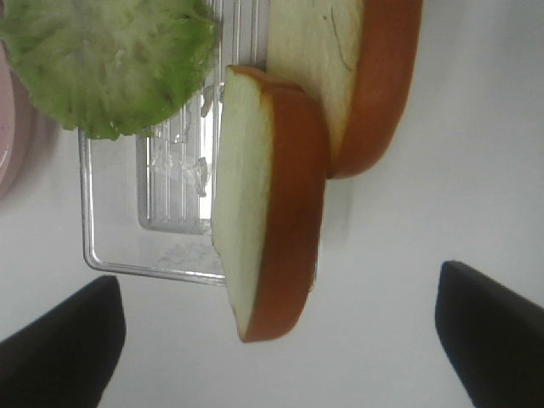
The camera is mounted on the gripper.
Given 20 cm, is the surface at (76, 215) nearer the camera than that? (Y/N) N
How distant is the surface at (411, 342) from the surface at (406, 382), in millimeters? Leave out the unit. 30
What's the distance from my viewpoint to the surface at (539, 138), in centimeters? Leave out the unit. 24.2
